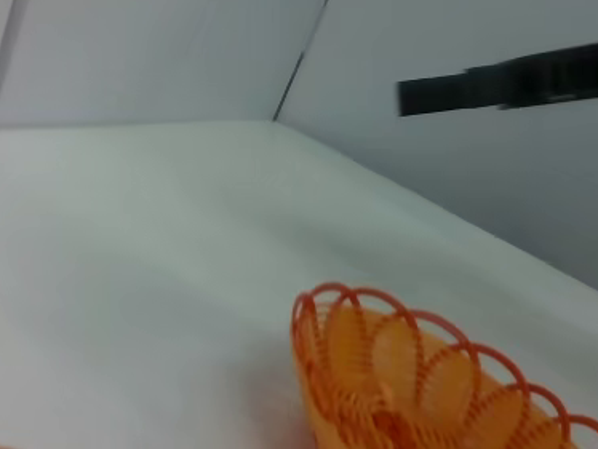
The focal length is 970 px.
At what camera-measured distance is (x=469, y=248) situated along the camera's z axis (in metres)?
0.810

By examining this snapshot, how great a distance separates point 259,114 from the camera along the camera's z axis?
0.933 meters

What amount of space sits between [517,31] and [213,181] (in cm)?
33.3

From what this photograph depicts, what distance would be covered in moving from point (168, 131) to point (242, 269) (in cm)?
23.6

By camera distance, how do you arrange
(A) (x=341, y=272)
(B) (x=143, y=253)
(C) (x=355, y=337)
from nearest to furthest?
(C) (x=355, y=337)
(B) (x=143, y=253)
(A) (x=341, y=272)

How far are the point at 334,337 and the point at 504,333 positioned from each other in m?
0.236

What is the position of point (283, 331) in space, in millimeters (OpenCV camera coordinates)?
(-8, 56, 511)

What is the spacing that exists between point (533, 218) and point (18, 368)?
0.615 metres

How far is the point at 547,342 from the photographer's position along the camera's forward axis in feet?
2.192

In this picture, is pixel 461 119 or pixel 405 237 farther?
pixel 461 119

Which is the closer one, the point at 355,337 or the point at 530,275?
the point at 355,337

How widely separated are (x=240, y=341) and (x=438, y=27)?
1.645 ft

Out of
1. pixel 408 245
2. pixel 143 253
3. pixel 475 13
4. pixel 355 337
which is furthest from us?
pixel 475 13

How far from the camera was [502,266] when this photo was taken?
2.639ft

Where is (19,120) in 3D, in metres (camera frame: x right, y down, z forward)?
(-0.182, -0.068, 0.626)

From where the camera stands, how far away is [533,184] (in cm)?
89.2

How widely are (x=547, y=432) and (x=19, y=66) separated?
379 millimetres

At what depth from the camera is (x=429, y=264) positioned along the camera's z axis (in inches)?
28.59

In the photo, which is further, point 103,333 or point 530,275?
point 530,275

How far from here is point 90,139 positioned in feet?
2.189

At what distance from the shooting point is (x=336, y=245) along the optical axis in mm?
677

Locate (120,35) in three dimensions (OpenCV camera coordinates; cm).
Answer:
(-12.4, -13.2, 67.4)

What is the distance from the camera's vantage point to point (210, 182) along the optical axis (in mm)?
690
